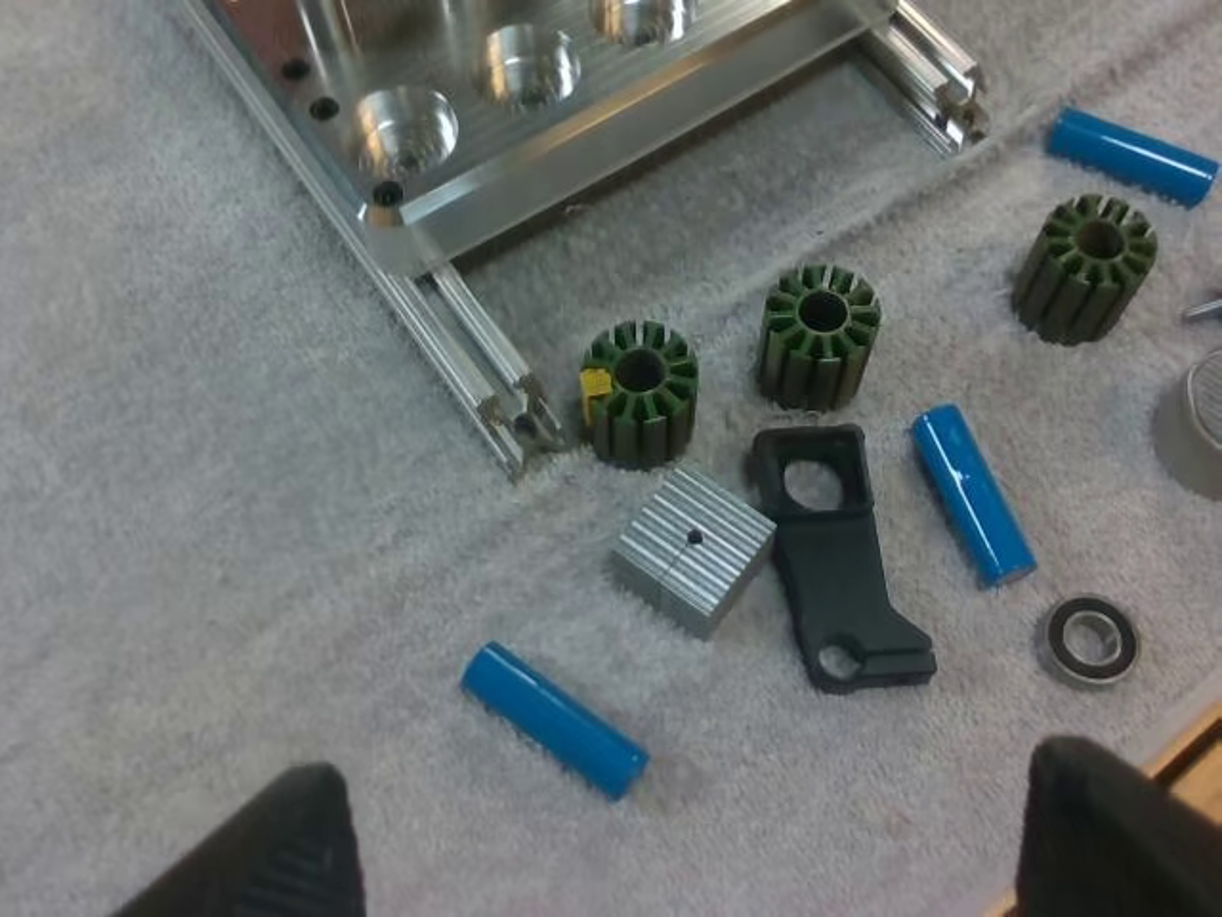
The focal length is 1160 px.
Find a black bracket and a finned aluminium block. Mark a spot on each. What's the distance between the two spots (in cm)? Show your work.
Black bracket: pixel (831, 574), depth ≈ 38.9 cm
Finned aluminium block: pixel (694, 547), depth ≈ 37.7 cm
Difference across the image ≈ 4.7 cm
Depth difference = 38.9 − 37.7 = 1.2 cm
Total distance = √(difference across the image² + depth difference²) = √(4.7² + 1.2²) = 4.9 cm
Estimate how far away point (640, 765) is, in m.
0.361
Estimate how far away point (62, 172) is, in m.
0.477
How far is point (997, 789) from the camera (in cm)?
37.2
